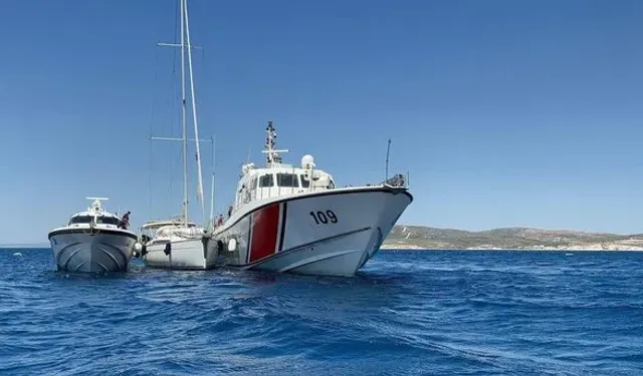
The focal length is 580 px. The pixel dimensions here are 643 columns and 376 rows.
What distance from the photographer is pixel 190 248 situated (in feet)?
111

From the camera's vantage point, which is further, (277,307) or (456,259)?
(456,259)

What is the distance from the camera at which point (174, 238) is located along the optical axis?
35.9 m

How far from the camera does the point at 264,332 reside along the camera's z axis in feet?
37.0

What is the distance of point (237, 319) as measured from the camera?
1270 cm

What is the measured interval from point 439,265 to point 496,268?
7431mm

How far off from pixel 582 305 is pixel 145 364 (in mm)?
13295

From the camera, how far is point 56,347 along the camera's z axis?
416 inches

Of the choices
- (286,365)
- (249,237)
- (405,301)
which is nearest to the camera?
(286,365)

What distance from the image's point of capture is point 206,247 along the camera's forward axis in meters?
33.2

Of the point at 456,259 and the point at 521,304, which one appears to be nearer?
the point at 521,304

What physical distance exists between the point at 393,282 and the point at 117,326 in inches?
637

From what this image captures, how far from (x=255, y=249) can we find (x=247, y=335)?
18.4 metres

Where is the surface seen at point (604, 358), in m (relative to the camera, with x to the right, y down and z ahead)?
(4.59, 2.77, 9.45)

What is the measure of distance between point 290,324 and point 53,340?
15.2 ft

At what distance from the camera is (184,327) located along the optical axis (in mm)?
12328

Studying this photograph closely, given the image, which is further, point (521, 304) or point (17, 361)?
point (521, 304)

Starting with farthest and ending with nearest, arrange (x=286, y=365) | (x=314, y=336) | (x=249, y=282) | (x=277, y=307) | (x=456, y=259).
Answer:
1. (x=456, y=259)
2. (x=249, y=282)
3. (x=277, y=307)
4. (x=314, y=336)
5. (x=286, y=365)

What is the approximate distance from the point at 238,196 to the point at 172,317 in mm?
21405

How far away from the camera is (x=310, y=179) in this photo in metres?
29.4

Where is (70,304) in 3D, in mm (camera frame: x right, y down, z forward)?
(-7604, 3535, 17672)

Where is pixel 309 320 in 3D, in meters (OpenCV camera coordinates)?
(-0.25, 2.87, 12.59)

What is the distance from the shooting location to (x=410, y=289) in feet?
75.8
